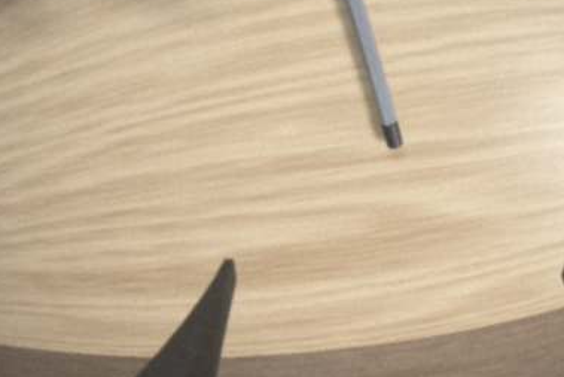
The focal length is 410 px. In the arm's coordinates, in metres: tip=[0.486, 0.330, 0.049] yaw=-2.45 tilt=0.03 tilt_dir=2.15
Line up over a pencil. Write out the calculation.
Pencil: at (356, 12)
Going straight down, the gripper lands at: (373, 110)
Offset right in the image ≈ -0.012 m
Offset up in the image ≈ 0.053 m
Image right, in the arm's axes = (cos(yaw), sin(yaw)) = (cos(-2.45), sin(-2.45)) = (-0.770, -0.638)
Image up, in the arm's axes = (-sin(yaw), cos(yaw)) = (0.638, -0.770)
Move = offset right × image right + offset up × image up = -0.012 × (-0.770, -0.638) + 0.053 × (0.638, -0.770) = (0.043, -0.033) m
Target = tip + move = (0.486, 0.330) + (0.043, -0.033) = (0.529, 0.297) m
Distance to move = √(0.043² + (-0.033)²) = 0.054 m
Lined up to begin with (within 0.02 m)? 0.054 ≥ 0.02, so no
